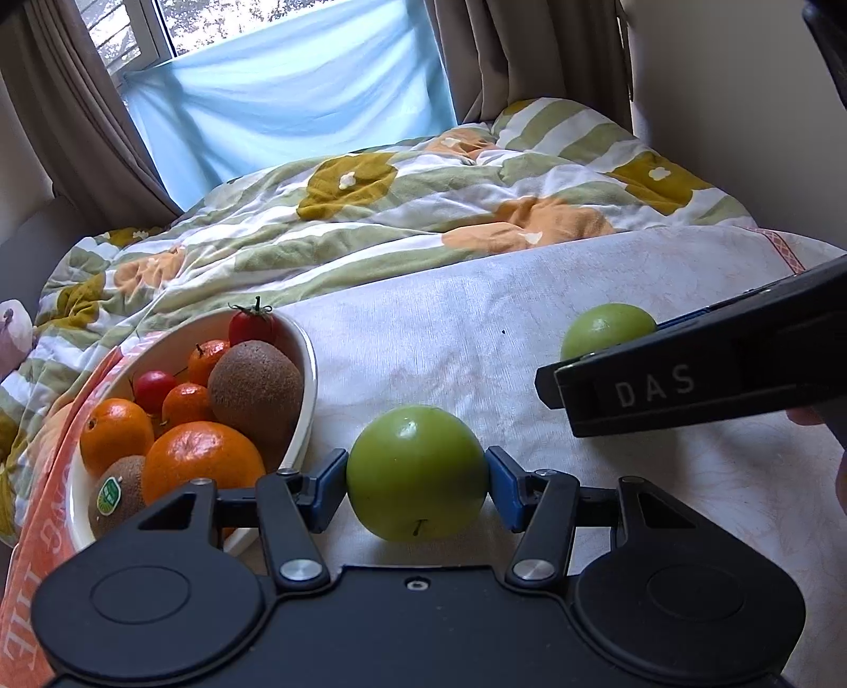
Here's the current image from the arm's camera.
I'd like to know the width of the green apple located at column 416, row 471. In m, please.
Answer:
0.049 meters
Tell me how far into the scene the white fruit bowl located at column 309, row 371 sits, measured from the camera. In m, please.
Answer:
0.192 meters
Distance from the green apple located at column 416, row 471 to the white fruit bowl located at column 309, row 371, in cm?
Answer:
9.4 centimeters
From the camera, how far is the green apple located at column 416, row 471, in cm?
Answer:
12.1 centimeters
